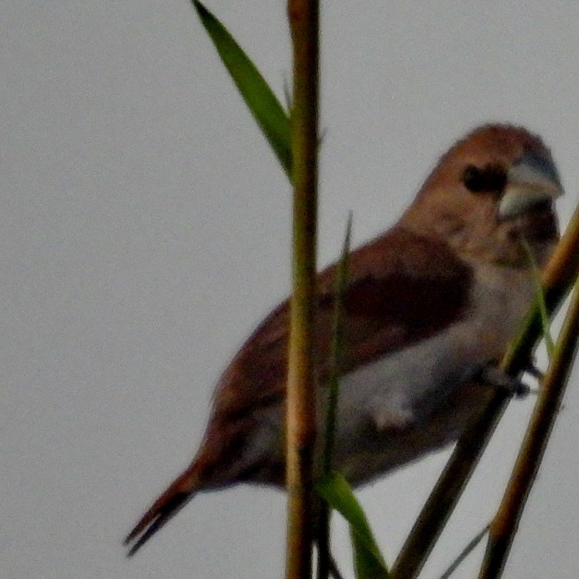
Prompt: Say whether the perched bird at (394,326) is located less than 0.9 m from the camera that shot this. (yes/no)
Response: Yes.

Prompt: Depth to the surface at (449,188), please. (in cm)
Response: 45.1 cm.

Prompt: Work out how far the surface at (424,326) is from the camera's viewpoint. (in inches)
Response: 15.9 in.

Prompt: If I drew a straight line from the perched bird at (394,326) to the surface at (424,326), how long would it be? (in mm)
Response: 6 mm.

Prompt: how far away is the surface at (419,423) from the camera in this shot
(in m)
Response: 0.384 m.

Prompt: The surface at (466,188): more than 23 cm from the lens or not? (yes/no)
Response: Yes.

